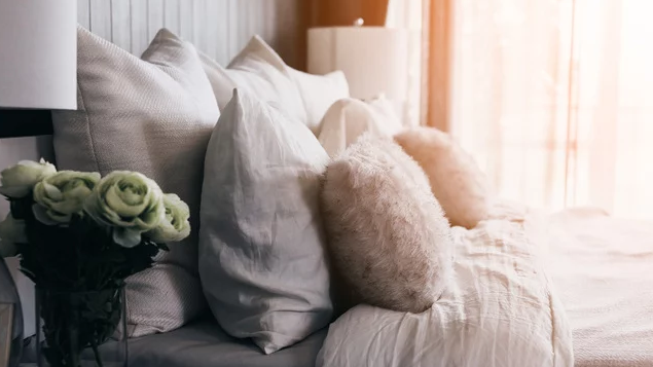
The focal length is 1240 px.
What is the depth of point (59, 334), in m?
1.750
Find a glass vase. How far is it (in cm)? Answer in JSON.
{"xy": [81, 345], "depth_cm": 175.5}
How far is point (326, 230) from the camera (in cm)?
212.3
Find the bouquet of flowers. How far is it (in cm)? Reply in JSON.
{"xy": [83, 258], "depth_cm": 173.6}
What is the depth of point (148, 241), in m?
1.772
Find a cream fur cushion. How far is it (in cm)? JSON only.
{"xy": [386, 226], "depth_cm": 204.8}
